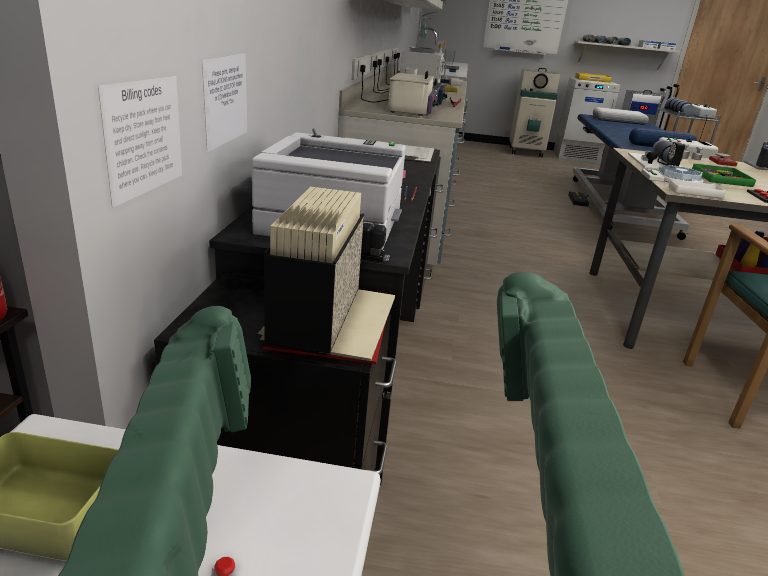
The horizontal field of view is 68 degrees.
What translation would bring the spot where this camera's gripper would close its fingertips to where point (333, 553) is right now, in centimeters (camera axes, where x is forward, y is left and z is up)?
(21.0, 3.5, -18.7)

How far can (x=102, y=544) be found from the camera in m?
0.102

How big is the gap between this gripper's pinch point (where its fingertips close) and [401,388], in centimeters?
204.5

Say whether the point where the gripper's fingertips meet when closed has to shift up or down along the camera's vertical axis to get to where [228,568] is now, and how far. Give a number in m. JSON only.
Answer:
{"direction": "down", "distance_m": 0.185}

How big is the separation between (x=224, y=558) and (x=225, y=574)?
0.039 ft

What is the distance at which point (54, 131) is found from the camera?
0.887 metres

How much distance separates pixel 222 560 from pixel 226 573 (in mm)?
10

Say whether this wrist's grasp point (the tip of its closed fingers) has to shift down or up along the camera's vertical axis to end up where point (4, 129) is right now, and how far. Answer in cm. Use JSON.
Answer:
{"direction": "up", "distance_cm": 27.2}

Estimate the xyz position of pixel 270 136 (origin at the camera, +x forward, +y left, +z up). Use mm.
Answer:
(1888, 379, 506)

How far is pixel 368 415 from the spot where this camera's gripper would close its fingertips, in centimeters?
103.5

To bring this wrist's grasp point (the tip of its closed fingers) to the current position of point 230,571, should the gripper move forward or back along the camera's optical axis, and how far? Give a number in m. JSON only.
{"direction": "forward", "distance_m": 0.183}

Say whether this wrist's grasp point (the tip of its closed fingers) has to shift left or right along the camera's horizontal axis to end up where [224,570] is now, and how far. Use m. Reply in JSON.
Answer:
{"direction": "left", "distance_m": 0.112}

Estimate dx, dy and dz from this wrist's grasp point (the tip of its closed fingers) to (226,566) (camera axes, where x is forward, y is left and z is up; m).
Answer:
(0.184, 0.111, -0.184)

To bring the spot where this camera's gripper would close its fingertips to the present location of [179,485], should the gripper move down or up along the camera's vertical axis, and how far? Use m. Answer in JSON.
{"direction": "down", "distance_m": 0.022}

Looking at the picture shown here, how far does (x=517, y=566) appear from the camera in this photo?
154.1cm

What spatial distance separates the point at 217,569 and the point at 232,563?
0.011 m

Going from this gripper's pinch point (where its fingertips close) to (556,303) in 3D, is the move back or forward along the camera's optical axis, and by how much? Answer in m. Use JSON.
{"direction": "back", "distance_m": 0.028}

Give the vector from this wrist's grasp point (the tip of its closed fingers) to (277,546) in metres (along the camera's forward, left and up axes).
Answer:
(0.212, 0.079, -0.182)

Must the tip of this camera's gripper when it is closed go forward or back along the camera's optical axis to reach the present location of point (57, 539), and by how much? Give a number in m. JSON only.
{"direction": "forward", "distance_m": 0.171}

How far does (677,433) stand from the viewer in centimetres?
213.1
